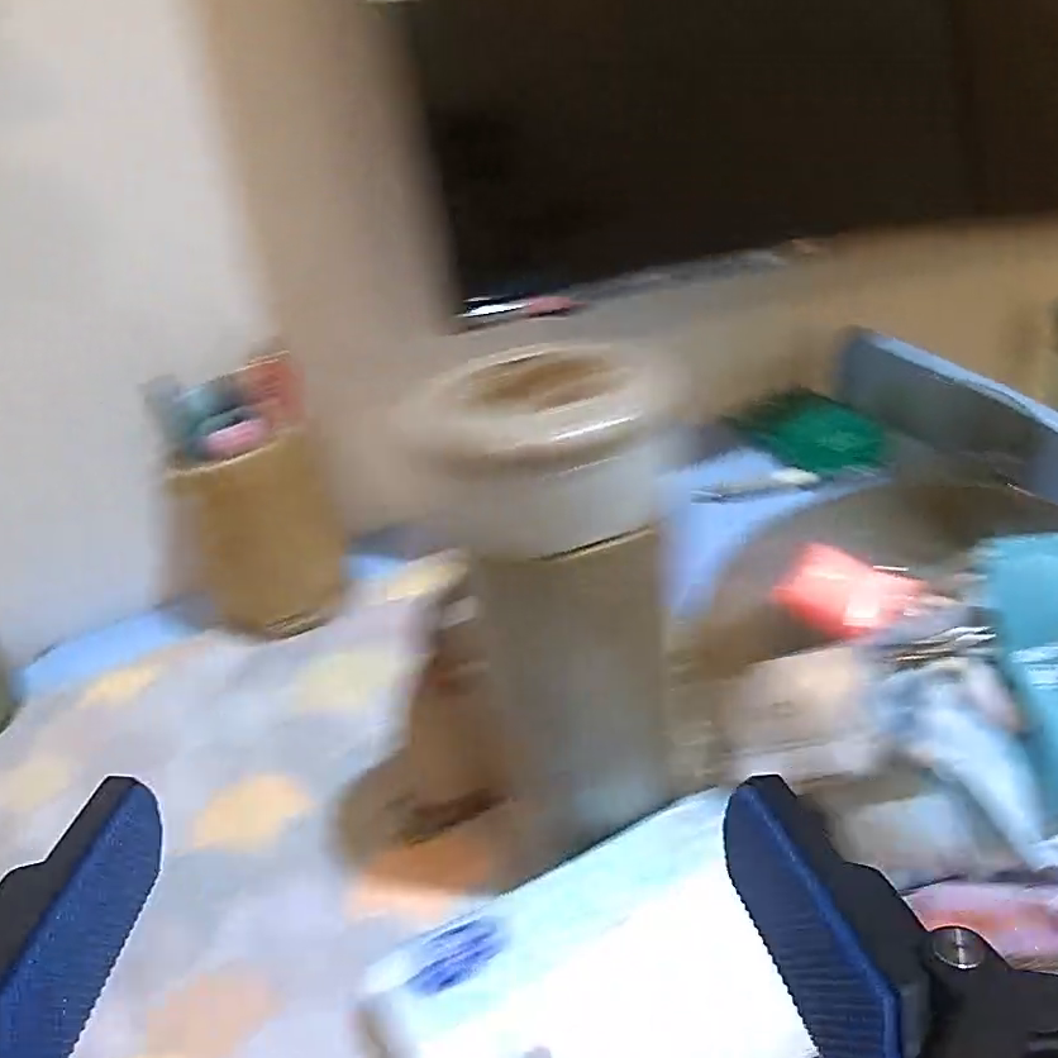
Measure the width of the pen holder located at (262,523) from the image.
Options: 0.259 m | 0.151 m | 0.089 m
0.089 m
